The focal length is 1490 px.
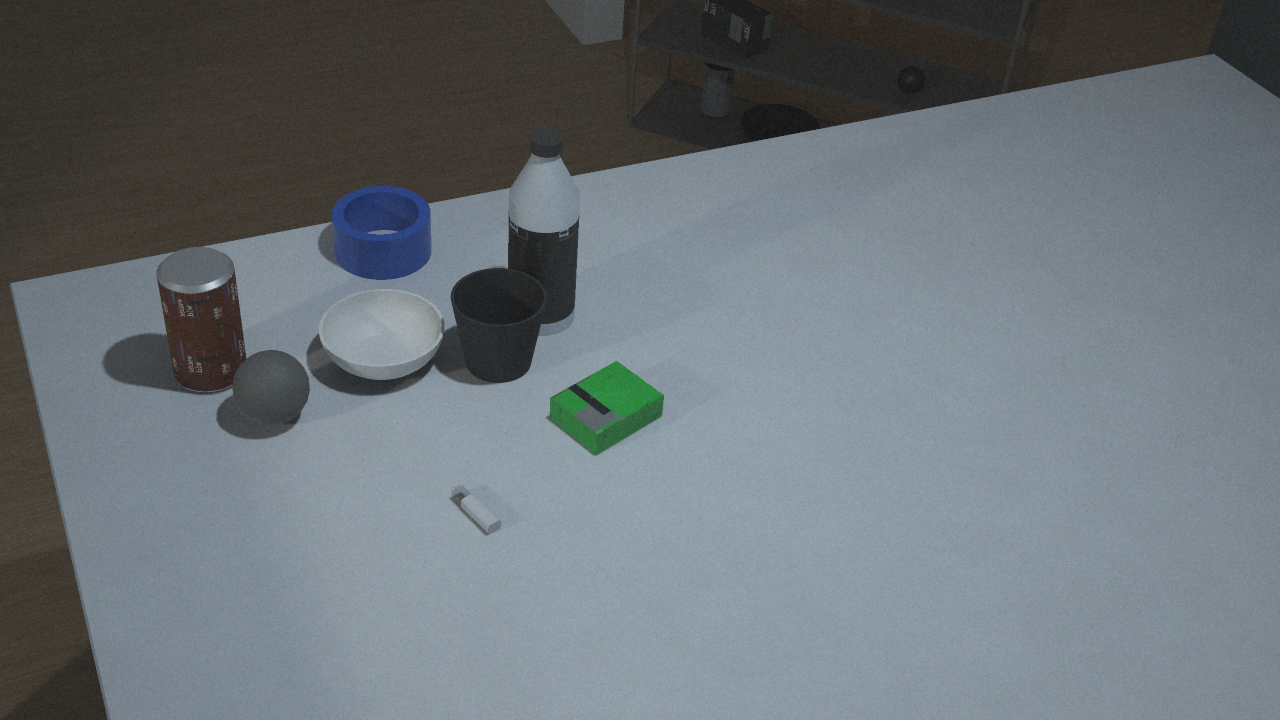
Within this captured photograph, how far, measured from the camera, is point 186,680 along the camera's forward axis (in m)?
1.119

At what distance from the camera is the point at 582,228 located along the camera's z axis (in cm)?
160.7

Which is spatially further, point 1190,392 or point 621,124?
point 621,124

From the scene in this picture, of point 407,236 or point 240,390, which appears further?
point 407,236

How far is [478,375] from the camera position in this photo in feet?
4.602

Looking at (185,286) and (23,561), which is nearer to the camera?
(185,286)

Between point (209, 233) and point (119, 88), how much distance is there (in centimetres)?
59.5

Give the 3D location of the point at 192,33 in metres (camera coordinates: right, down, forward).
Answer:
(-1.020, -0.744, 3.406)

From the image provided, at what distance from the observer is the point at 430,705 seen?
3.664 feet

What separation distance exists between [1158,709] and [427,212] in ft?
2.739

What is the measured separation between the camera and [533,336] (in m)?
1.380

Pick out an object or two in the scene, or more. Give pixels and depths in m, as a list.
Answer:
- box (606, 407): 1.346 m
- bottle (546, 228): 1.380 m

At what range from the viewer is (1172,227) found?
168.5cm

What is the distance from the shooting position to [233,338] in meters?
1.343

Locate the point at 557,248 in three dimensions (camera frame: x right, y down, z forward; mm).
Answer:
(-77, -104, 1398)

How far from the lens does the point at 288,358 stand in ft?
4.318

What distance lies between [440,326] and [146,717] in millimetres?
464

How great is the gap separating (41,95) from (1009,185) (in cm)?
224.3
